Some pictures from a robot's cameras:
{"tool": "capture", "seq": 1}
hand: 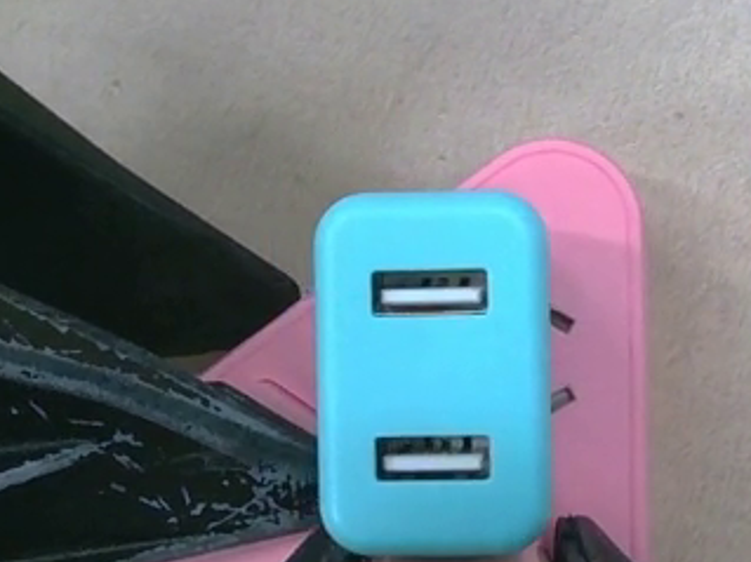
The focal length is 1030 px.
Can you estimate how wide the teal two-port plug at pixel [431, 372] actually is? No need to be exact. Roughly 25 mm
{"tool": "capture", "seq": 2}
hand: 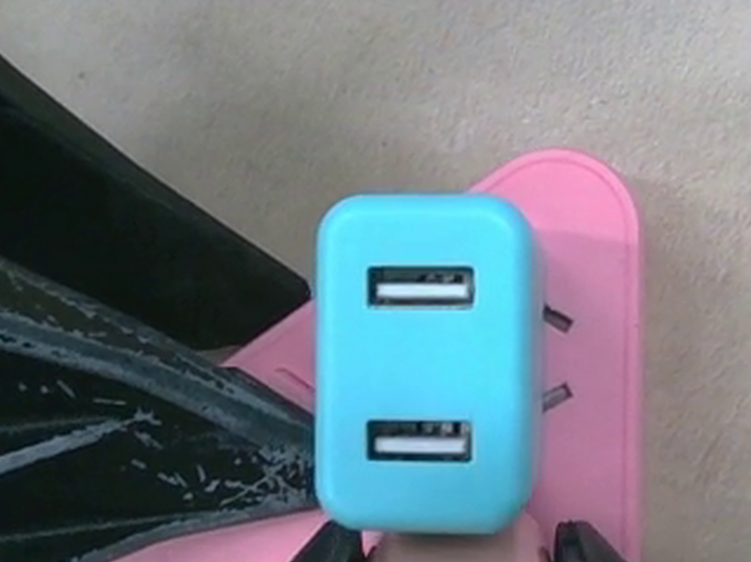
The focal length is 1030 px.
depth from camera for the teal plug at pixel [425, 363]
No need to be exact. Roughly 119 mm
